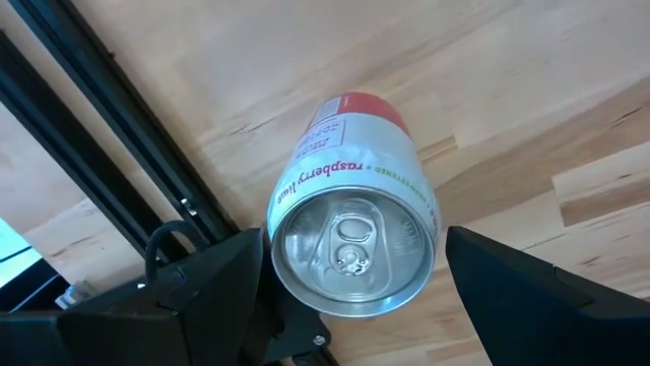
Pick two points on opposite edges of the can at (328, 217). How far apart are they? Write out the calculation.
True span ~ 5.2 cm
Edge pixels: (271, 240), (426, 179)
Apparent span = sqrt((426 - 271)**2 + (240 - 179)**2) = 167 px
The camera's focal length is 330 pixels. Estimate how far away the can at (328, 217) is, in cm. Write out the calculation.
Depth = focal length * true span / apparent span = 330 * 5.2 / 167 = 10.3 cm
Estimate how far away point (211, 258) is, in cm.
8.1
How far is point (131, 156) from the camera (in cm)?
24.0
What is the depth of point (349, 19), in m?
0.187
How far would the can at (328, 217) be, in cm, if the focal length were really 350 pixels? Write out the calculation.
Depth = focal length * true span / apparent span = 350 * 5.2 / 167 = 10.9 cm
